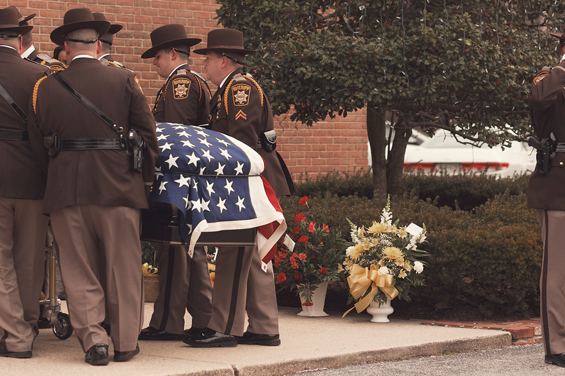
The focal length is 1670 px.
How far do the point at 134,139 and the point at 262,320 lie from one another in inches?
82.1

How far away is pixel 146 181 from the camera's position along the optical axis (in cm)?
1013

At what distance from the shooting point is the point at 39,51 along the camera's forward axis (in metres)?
18.8

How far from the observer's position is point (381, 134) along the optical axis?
65.8 ft

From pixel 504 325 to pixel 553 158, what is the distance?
2311mm

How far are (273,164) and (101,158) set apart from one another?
2.30 metres

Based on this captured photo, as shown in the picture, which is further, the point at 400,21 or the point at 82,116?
the point at 400,21

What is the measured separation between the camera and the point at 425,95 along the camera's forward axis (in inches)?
635

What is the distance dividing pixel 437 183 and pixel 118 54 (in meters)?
5.22

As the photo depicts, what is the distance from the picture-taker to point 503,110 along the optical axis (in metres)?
17.5

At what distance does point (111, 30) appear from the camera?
12811 millimetres

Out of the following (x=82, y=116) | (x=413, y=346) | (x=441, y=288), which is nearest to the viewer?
(x=82, y=116)

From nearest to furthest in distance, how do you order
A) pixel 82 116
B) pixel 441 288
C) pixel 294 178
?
pixel 82 116 → pixel 441 288 → pixel 294 178

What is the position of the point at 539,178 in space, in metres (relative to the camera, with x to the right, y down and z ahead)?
(1.74, -0.06, 11.27)

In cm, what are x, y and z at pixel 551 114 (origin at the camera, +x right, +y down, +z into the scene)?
(181, -49, 1124)

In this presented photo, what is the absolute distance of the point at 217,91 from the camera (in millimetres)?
11767

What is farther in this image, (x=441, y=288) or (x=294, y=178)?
(x=294, y=178)

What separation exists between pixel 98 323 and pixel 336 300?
5600 mm

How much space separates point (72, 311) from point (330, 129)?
1337 centimetres

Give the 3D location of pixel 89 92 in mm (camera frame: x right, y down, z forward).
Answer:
(-1149, -569, 9934)

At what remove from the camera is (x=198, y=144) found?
10.5 meters

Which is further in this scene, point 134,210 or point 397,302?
point 397,302

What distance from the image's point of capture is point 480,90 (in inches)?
655
